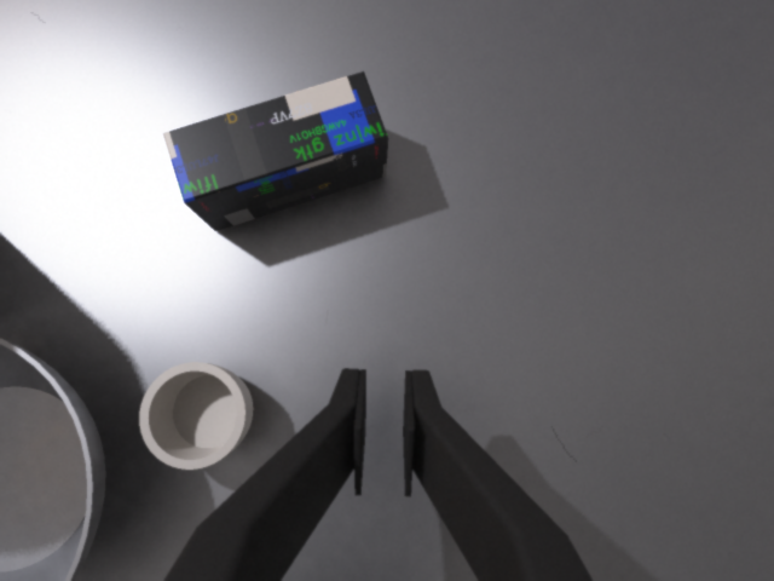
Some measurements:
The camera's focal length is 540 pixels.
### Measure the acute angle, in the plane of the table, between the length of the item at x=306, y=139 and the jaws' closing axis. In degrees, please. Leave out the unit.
20

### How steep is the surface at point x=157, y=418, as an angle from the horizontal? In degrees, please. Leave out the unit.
87

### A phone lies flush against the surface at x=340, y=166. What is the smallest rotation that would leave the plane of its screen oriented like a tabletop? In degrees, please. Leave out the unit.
90

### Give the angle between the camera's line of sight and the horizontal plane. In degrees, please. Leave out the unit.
81

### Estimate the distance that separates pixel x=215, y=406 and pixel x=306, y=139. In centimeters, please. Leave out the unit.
9.4

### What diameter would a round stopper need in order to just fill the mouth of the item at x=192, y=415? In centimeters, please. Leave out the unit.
2.7

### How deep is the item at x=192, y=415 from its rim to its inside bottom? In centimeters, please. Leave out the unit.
1.7

